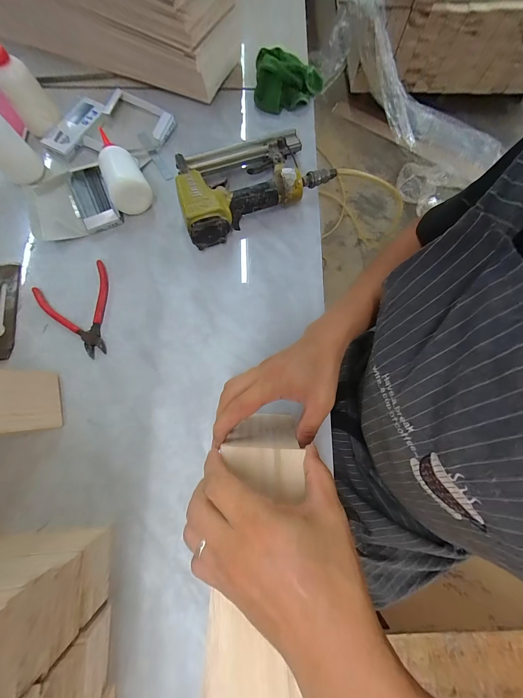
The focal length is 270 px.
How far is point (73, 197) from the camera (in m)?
0.437
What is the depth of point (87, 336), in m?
0.404
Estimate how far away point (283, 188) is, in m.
0.416
